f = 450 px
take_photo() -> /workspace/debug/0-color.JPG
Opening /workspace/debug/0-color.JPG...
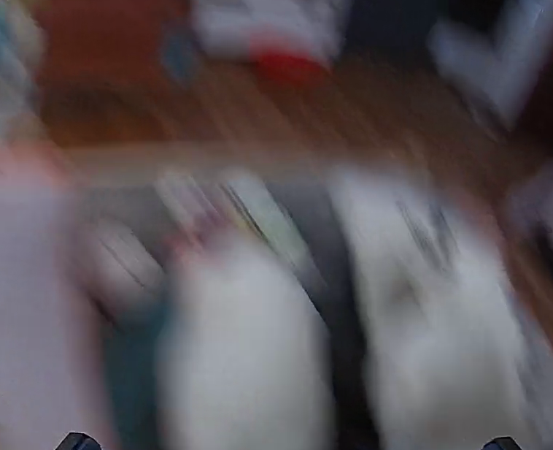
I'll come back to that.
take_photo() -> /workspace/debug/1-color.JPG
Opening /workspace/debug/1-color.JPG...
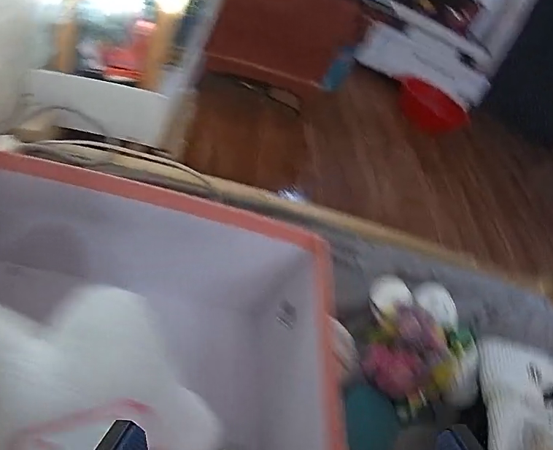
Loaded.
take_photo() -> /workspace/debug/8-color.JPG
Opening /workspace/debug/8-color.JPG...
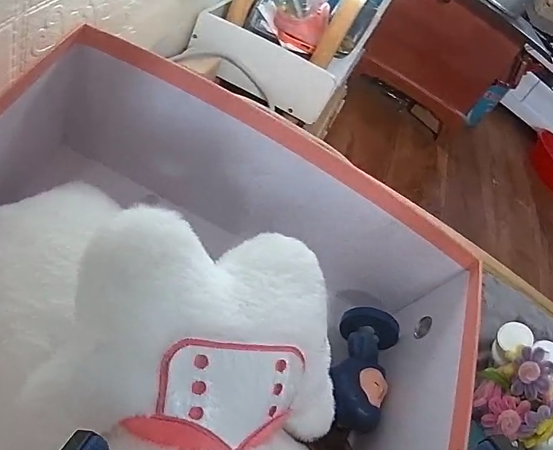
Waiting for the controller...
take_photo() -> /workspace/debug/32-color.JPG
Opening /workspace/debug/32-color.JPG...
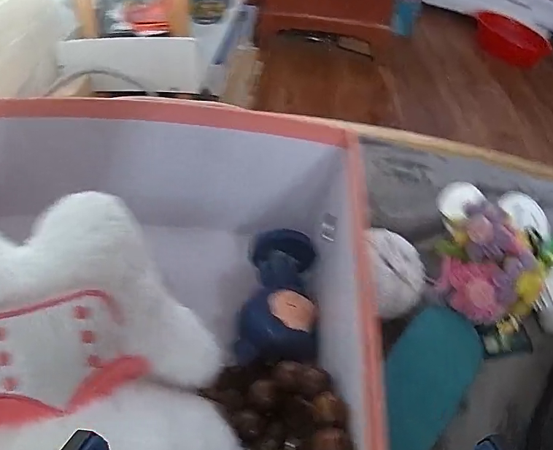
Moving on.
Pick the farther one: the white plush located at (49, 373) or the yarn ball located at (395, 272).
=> The yarn ball.
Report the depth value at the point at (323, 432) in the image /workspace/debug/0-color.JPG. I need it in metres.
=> Approximately 0.33 m.
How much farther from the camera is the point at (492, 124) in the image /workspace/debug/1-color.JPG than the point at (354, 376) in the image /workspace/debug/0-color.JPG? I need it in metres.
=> 2.11 m.
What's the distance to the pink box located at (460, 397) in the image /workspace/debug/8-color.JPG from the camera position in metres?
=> Approximately 0.25 m.
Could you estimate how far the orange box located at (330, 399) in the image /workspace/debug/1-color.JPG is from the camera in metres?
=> Approximately 0.27 m.
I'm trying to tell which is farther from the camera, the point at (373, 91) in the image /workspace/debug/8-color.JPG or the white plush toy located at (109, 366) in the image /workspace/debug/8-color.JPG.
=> The point at (373, 91) in the image /workspace/debug/8-color.JPG.
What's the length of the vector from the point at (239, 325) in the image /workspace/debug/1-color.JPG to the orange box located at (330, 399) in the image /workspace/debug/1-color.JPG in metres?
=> Approximately 0.15 m.
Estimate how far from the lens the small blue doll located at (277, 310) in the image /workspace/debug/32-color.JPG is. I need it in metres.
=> Approximately 0.29 m.
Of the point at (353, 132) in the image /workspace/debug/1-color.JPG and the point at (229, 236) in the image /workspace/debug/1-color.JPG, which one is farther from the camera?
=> The point at (353, 132) in the image /workspace/debug/1-color.JPG.
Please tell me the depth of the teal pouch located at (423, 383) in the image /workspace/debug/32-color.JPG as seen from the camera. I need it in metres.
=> Approximately 0.28 m.
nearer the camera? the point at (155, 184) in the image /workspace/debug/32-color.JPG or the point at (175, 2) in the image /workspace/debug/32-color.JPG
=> The point at (155, 184) in the image /workspace/debug/32-color.JPG.
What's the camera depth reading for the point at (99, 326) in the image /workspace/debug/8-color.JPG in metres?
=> Approximately 0.16 m.
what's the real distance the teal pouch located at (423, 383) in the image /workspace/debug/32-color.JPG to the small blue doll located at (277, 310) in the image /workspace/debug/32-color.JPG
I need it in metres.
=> Approximately 0.11 m.
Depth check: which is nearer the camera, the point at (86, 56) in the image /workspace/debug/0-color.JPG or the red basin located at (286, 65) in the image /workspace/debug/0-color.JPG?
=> The point at (86, 56) in the image /workspace/debug/0-color.JPG.
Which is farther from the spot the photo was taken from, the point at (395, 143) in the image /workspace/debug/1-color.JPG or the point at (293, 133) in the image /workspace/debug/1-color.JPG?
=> The point at (395, 143) in the image /workspace/debug/1-color.JPG.
